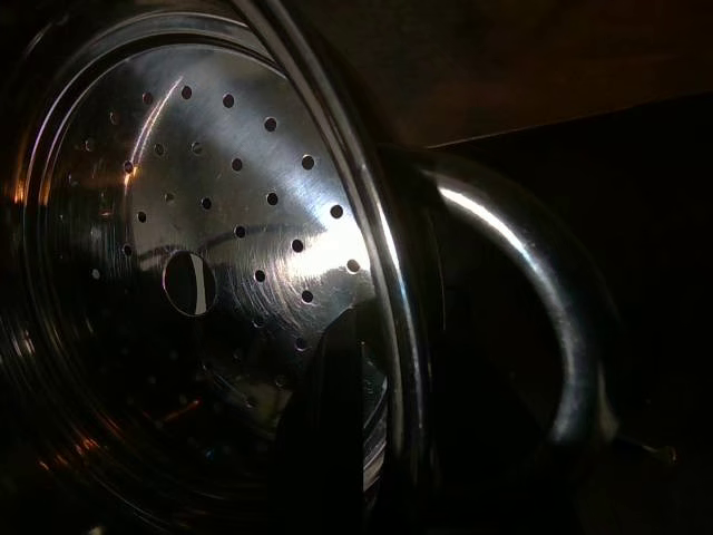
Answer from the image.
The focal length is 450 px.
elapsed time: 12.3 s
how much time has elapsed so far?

12.3 seconds have elapsed.

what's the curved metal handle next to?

the rim of the shiny metal pot

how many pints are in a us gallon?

8 pints

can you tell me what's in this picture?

it's a dim close-up of a shiny metal pot or steamer with a perforated bottom and a curved metal handle on the right.

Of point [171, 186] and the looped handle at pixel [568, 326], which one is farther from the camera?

Point [171, 186].

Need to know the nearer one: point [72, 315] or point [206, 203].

Point [206, 203].

